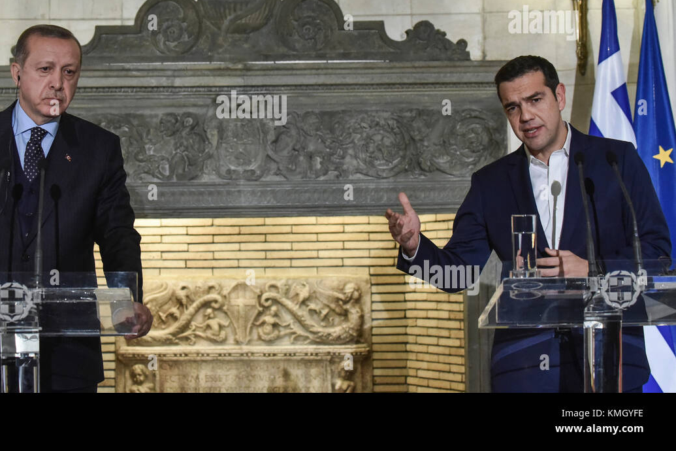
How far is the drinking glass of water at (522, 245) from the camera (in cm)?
240.0
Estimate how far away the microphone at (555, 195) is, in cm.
291.4
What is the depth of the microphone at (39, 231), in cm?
243.9
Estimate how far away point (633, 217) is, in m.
2.58
